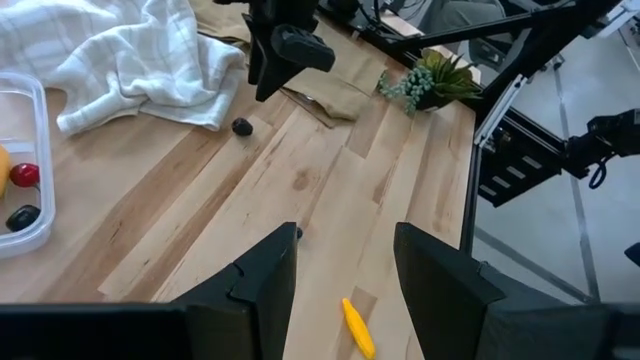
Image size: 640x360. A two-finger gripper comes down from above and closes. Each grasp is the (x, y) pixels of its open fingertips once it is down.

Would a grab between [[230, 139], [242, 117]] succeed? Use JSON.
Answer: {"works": true}

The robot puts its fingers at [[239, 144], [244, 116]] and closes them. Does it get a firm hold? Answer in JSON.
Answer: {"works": true}

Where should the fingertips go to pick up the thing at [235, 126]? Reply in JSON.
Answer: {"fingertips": [[232, 146], [249, 115]]}

